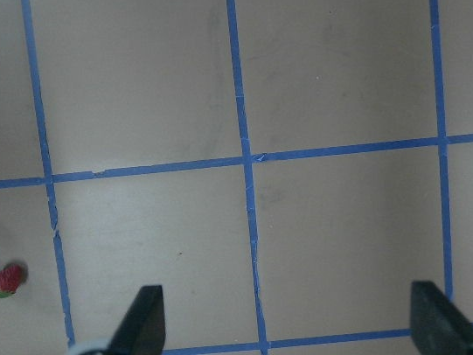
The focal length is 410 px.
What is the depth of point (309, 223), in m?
0.502
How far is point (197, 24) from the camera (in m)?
0.479
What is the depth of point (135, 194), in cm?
49.9
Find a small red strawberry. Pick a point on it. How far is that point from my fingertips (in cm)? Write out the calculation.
Where the fingertips would meet: at (284, 292), depth ~ 16.0 cm
Small red strawberry: at (4, 282), depth ~ 48.2 cm
Ahead = object depth - fingertip depth = 48.2 - 16.0 = 32.2 cm
Right of the fingertips ~ -30.9 cm
Down from the fingertips ~ 10.5 cm
Total distance = sqrt(ahead**2 + right**2 + down**2) = sqrt(32.2**2 + (-30.9)**2 + 10.5**2) = 45.8 cm
